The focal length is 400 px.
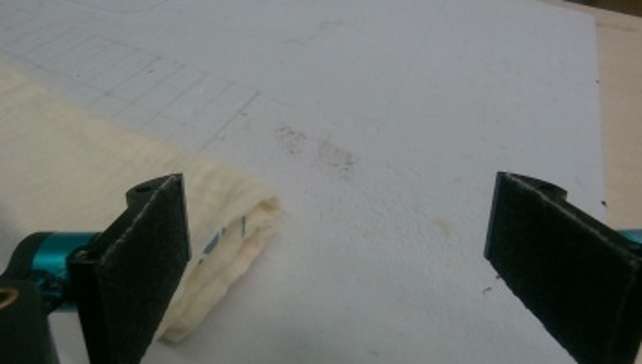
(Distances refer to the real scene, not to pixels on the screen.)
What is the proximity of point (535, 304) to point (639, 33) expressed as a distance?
0.385m

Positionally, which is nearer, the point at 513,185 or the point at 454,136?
the point at 513,185

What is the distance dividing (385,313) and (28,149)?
0.171m

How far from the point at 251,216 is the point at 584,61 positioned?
11.31 inches

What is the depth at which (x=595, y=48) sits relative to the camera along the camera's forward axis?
1.067 feet

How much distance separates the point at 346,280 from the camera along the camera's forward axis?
16.3 centimetres

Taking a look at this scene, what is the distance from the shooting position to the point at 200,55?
266mm

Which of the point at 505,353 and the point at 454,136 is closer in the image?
the point at 505,353

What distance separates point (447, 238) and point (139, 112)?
0.581 ft

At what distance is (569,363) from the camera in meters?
0.151

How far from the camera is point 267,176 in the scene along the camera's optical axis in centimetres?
19.7

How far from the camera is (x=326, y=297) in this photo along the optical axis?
0.157 metres

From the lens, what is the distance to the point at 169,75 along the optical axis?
24.8cm

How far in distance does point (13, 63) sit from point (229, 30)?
14.5 cm

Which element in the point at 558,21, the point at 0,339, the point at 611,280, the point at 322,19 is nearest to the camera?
the point at 0,339

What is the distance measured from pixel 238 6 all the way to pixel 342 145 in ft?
0.593

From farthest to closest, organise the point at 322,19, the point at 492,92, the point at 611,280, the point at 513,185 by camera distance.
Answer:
the point at 322,19
the point at 492,92
the point at 513,185
the point at 611,280

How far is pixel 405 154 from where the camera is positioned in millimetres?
218

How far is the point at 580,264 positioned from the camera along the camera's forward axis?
2.93 inches

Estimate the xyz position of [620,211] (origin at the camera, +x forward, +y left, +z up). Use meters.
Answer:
(0.207, -0.149, -0.015)

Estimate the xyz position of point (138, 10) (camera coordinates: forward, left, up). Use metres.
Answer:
(0.305, 0.145, 0.137)

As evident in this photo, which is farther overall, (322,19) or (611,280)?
(322,19)

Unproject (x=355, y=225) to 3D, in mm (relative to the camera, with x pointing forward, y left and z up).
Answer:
(182, -15, -20)
